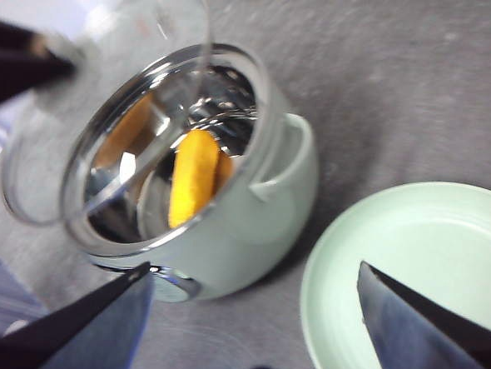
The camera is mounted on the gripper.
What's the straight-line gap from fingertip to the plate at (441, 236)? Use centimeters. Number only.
24.2
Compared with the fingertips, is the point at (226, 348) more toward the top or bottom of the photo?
bottom
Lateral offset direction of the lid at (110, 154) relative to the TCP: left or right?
left
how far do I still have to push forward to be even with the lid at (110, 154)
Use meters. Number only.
0.284
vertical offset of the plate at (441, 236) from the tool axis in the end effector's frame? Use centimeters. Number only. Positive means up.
-7.3
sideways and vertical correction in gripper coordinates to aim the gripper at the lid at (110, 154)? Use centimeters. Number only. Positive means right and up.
(-15.8, -3.1)
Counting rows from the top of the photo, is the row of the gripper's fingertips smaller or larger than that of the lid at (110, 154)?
larger
